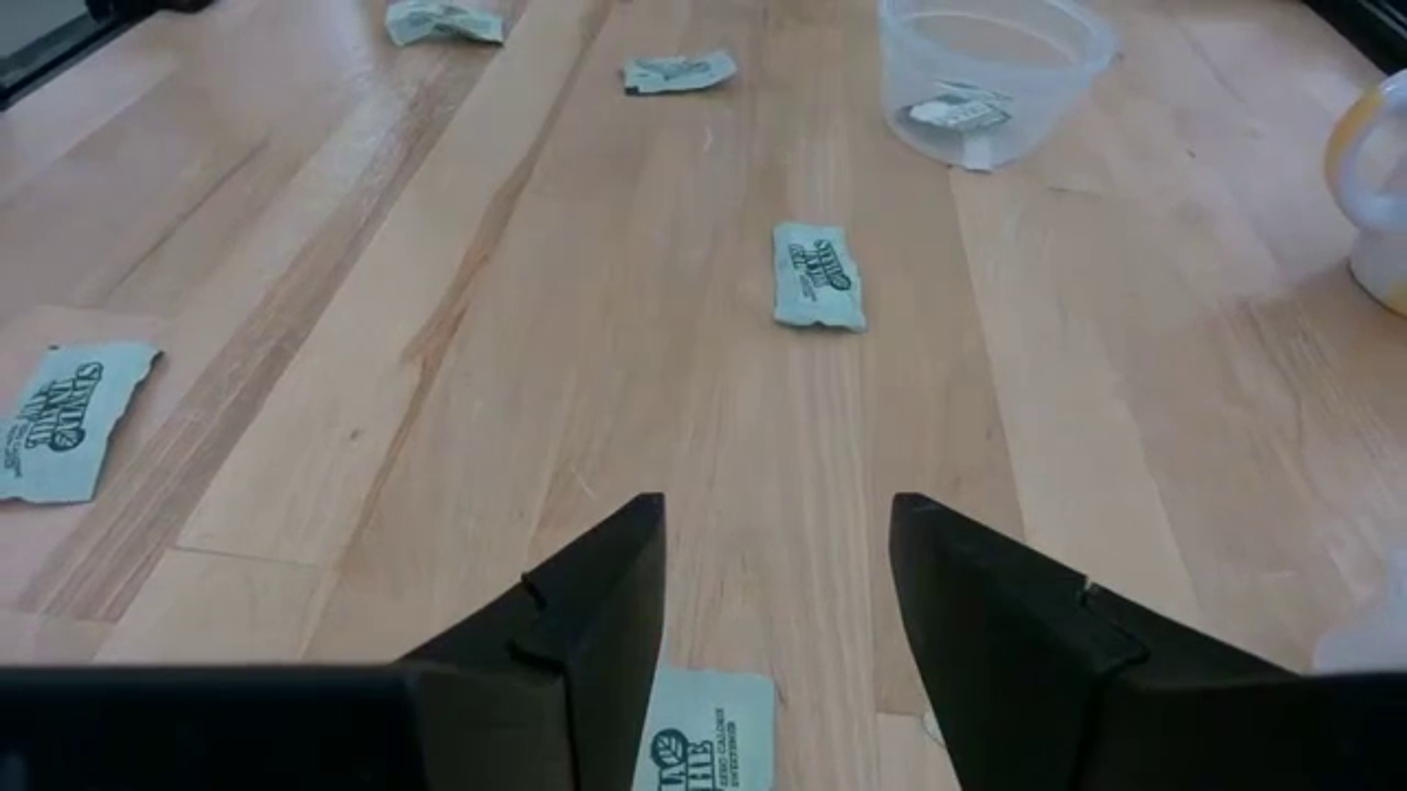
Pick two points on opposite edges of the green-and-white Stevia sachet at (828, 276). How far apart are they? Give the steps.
Actual span ≈ 3.1 cm
Edges: (777, 276), (858, 276)
Apparent span = 858 − 777 = 81 px
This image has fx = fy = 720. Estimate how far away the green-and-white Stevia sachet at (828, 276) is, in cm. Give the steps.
Depth = focal length × actual span ÷ apparent span = 720 × 3.1 ÷ 81 = 27.6 cm
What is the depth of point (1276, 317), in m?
0.289
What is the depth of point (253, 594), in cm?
18.5
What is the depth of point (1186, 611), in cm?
20.2
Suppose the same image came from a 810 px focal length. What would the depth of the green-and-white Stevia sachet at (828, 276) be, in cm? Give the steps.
Depth = focal length × actual span ÷ apparent span = 810 × 3.1 ÷ 81 = 31.0 cm
